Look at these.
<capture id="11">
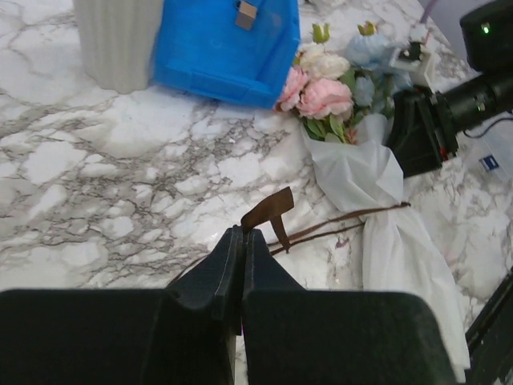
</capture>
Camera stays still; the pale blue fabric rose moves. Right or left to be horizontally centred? Left.
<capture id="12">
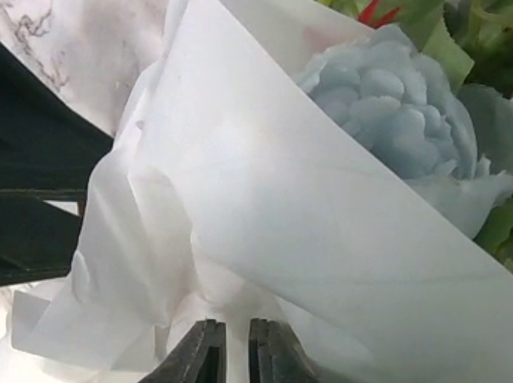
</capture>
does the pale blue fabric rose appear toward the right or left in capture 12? Right.
